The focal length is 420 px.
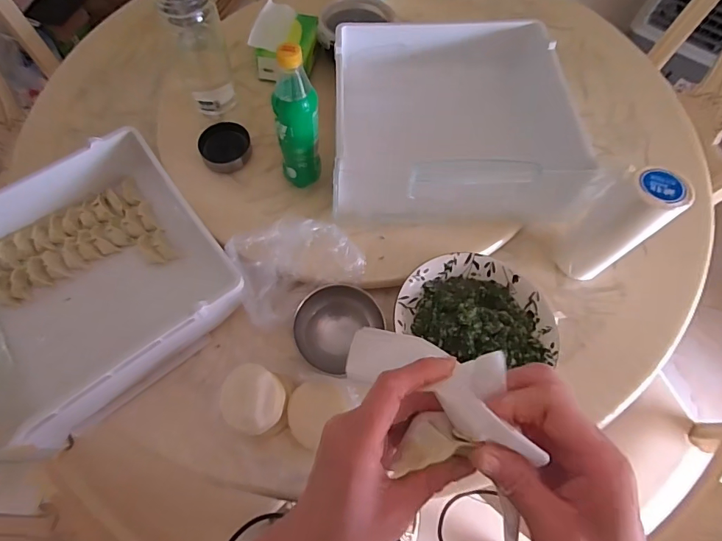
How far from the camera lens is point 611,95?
0.830 m

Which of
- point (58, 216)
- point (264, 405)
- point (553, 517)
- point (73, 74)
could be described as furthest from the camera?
point (73, 74)

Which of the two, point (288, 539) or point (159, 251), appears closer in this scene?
point (288, 539)

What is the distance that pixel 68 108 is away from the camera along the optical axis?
765 millimetres

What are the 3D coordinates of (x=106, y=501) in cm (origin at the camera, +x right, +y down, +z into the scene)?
(-47.6, 42.6, 76.9)

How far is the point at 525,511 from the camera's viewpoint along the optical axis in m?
0.233

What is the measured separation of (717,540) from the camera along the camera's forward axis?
0.680 metres

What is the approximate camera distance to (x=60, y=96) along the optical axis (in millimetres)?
768

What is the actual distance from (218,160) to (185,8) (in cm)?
23.5

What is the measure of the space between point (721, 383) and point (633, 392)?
90.3 centimetres

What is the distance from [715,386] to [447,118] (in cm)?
111.8

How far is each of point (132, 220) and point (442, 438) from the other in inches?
24.09

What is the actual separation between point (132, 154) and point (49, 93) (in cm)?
33.6

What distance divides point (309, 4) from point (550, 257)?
753 millimetres

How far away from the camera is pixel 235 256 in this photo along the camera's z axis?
577 millimetres

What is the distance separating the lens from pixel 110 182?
0.656 meters

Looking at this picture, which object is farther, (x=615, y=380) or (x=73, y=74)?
(x=73, y=74)

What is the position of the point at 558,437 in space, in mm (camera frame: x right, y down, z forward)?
(101, 86, 239)

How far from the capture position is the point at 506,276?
0.619 metres

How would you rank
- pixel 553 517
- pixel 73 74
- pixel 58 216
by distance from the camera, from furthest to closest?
pixel 73 74, pixel 58 216, pixel 553 517

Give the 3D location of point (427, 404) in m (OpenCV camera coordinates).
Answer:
(0.039, 0.081, 0.270)

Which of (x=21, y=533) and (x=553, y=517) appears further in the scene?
(x=21, y=533)

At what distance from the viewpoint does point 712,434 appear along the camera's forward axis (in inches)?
34.19
